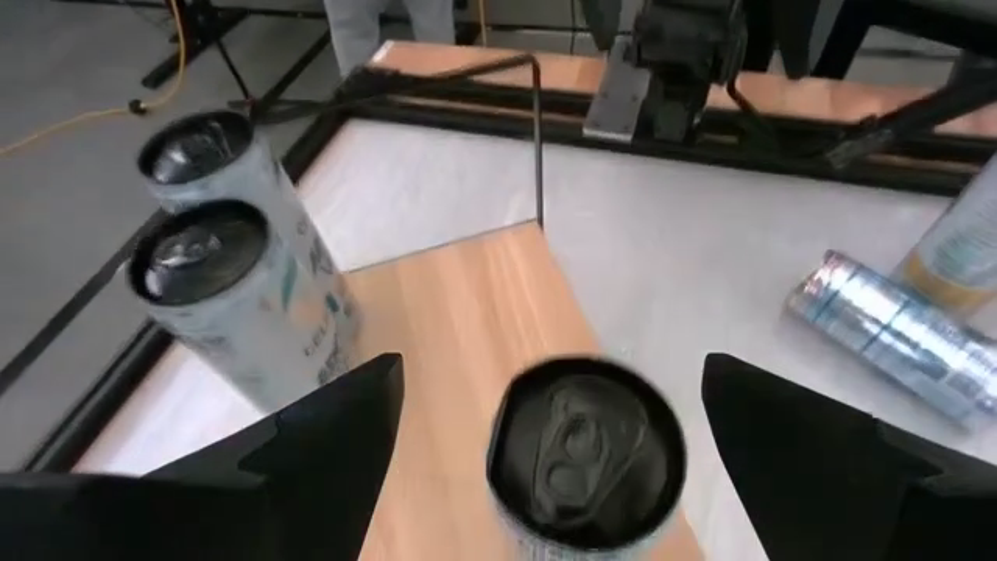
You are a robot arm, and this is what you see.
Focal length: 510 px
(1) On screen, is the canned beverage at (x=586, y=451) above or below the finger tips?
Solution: The canned beverage at (x=586, y=451) appears below the finger tips in the image.
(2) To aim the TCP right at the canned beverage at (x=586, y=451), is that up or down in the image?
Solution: Should be down.
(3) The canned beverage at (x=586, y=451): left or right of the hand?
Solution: Right, as far as I can tell.
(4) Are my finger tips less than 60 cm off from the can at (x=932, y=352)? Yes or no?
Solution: yes
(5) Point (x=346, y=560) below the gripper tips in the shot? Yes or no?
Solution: Yes.
